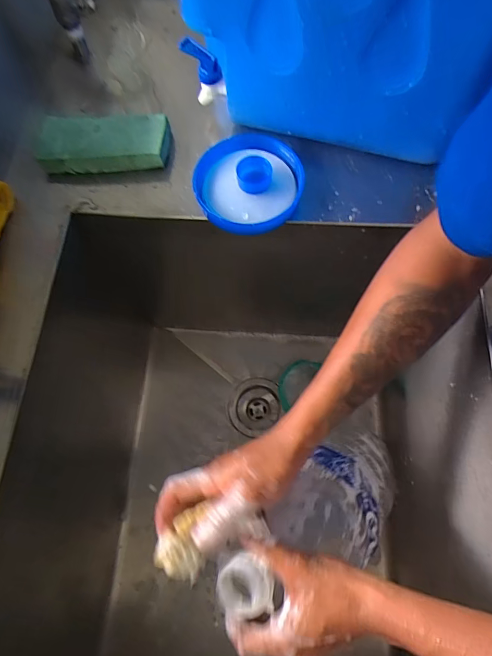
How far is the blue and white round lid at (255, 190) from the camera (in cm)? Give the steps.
Edges: (192, 182), (305, 182)
True span ≈ 13.0 cm
Span in pixels = 305 - 192 = 113 px
Focal length ≈ 400 px
Distance from the camera = focal length * true span / span in pixels = 400 * 13.0 / 113 = 46.0 cm
